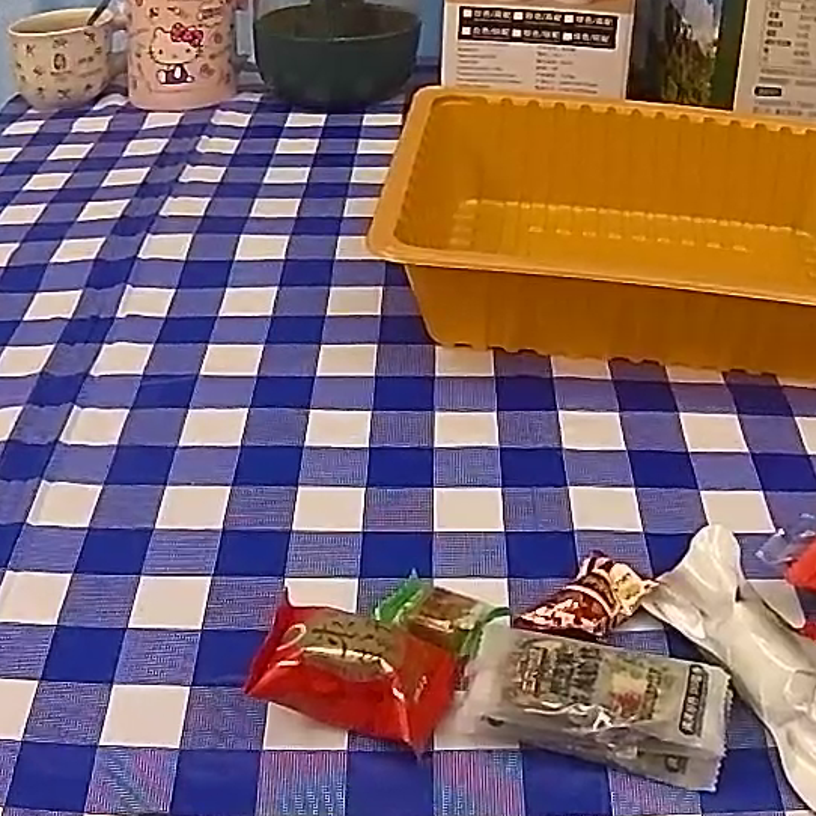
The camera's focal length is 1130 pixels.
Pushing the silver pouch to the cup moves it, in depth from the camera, farther
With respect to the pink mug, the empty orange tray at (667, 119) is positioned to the right in the frame.
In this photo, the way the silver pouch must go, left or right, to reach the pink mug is left.
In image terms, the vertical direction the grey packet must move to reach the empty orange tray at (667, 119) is up.
